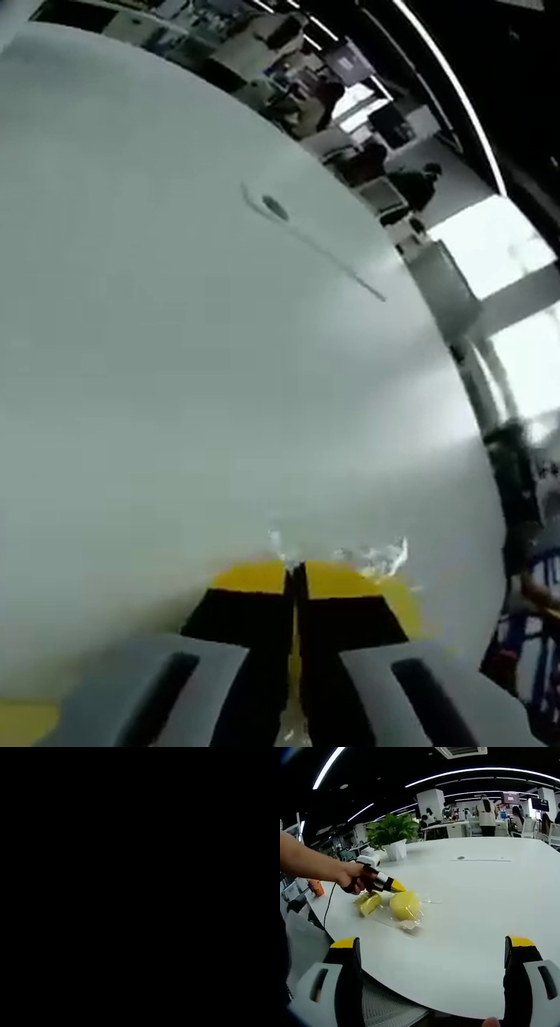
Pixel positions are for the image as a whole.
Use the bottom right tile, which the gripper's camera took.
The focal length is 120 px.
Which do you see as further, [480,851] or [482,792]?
[482,792]

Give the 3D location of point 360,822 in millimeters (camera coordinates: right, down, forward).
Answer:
(-3323, -3389, 5444)

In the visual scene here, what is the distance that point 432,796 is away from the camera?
452.7 centimetres

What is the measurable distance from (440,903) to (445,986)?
220 mm

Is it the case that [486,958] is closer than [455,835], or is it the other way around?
[486,958]

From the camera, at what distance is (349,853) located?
5148mm

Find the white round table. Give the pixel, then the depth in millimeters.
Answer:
[502,899], 275 millimeters

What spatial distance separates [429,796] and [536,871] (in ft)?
19.410

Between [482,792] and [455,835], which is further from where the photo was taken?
[482,792]

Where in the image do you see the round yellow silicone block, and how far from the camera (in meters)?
[405,905], 0.304 meters

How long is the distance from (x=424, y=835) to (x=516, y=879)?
3567 mm

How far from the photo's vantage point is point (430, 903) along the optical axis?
34.7cm

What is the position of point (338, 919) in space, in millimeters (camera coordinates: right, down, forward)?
(-320, 126, 392)

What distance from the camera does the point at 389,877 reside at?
14.42 inches

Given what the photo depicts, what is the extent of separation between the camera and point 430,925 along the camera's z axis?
0.907ft

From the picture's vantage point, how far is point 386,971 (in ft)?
0.635

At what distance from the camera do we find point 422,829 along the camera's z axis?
3370mm

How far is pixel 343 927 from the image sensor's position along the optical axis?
13.40 inches

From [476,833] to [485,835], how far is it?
1.801ft
